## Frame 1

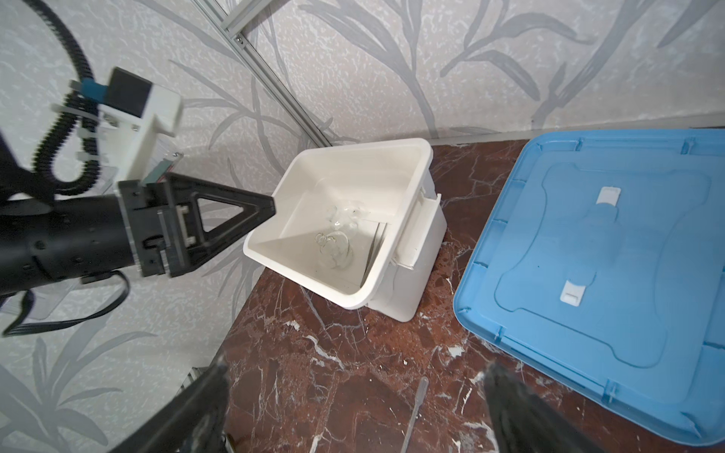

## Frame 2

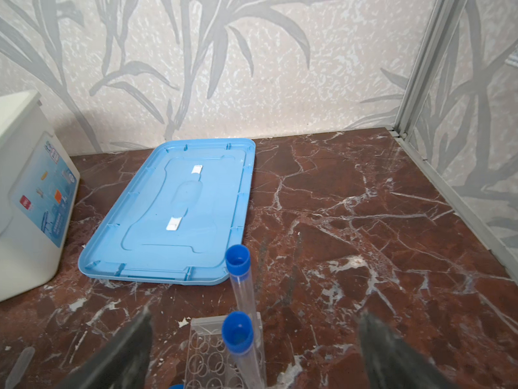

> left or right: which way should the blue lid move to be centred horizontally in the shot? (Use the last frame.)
Right
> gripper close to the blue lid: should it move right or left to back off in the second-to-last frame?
Left
